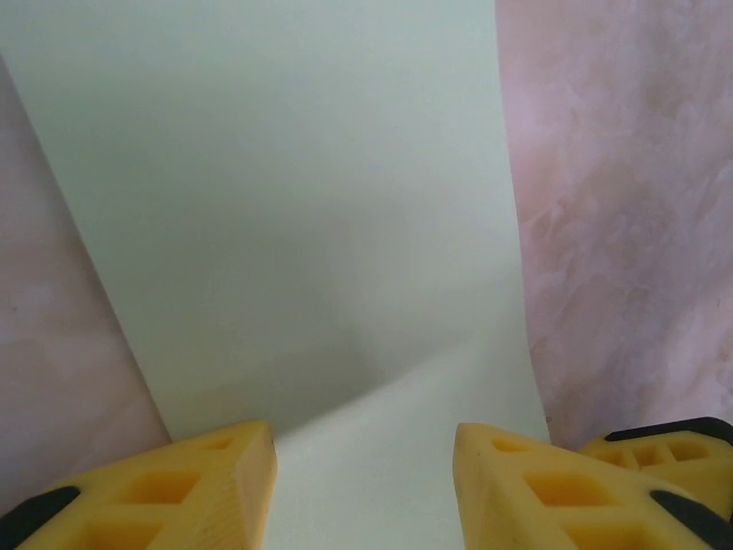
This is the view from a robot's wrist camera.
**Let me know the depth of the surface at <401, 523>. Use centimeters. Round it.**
12 cm.

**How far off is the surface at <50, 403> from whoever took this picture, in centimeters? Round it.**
7 cm.

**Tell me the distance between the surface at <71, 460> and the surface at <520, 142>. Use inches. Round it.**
5 in.

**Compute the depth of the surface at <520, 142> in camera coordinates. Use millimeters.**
121 mm.

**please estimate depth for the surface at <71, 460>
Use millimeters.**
74 mm.

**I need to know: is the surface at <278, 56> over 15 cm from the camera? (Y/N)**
N.

